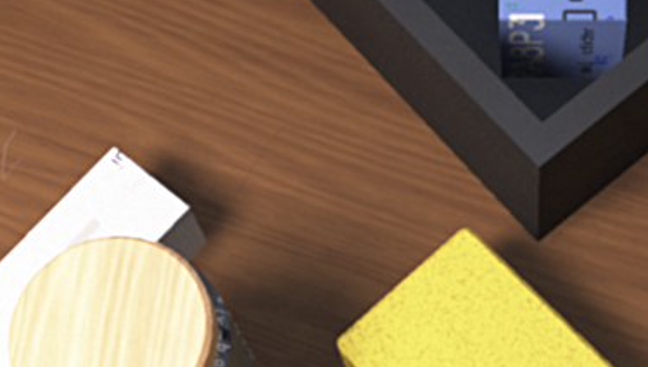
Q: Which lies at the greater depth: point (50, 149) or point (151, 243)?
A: point (50, 149)
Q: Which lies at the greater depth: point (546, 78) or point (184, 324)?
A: point (546, 78)
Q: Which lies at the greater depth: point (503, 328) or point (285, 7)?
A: point (285, 7)
